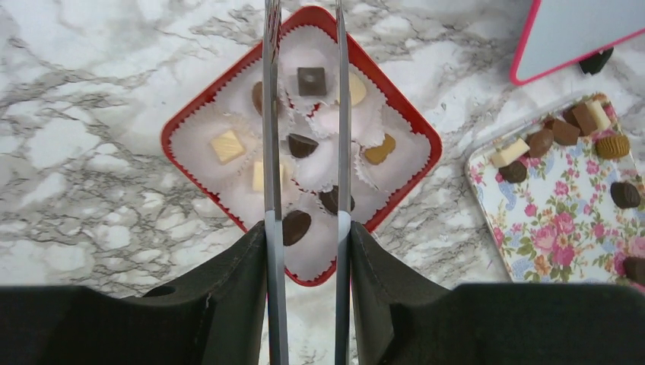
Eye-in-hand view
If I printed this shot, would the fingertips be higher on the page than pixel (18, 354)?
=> yes
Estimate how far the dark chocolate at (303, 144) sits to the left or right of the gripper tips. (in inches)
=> 0.5 inches to the left
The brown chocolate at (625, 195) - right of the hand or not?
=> yes
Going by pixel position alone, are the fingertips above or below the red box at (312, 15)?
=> below
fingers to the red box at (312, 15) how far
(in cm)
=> 22.0 centimetres
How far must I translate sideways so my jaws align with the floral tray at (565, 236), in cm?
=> 29.2 centimetres to the right
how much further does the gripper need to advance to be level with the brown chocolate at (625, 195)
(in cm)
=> 15.9 centimetres
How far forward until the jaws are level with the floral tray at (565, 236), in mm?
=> 119 millimetres
